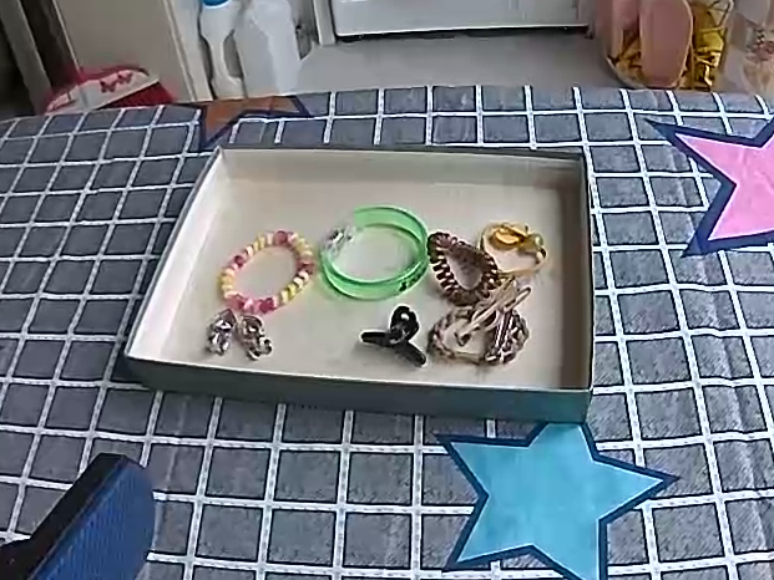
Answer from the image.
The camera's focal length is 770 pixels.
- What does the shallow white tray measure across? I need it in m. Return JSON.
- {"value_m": 0.305}
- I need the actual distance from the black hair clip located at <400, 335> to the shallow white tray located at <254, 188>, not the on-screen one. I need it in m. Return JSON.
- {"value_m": 0.204}
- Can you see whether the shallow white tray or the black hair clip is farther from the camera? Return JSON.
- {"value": "shallow white tray"}
